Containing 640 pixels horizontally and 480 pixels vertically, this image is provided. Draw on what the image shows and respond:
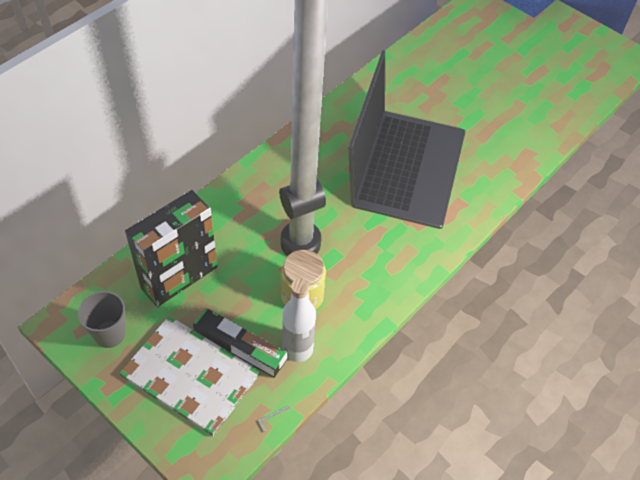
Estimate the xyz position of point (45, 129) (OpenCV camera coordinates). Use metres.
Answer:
(-0.536, -0.216, 1.552)

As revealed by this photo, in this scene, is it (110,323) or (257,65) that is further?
(257,65)

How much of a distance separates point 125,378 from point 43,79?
1.894 feet

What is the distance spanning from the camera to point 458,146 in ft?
6.10

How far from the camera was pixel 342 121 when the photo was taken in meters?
1.91

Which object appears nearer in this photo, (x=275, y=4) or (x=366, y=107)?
(x=366, y=107)

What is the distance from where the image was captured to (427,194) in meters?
1.77

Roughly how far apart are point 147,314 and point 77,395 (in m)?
0.68

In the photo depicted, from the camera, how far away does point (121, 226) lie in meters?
1.94

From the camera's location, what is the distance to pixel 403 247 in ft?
5.58

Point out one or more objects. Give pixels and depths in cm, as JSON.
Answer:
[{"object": "bottle", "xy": [298, 323], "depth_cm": 141.9}, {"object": "laptop", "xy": [401, 161], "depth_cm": 182.4}]

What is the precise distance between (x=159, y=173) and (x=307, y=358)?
66.4 cm

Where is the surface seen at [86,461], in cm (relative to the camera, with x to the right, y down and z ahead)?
(-59.6, 56.5, 202.9)

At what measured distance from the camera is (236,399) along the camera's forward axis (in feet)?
4.84

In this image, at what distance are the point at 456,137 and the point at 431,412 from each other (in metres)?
0.76

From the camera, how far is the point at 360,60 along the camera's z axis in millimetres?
2377

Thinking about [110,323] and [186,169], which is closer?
[110,323]

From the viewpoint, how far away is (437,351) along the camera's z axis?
7.384ft
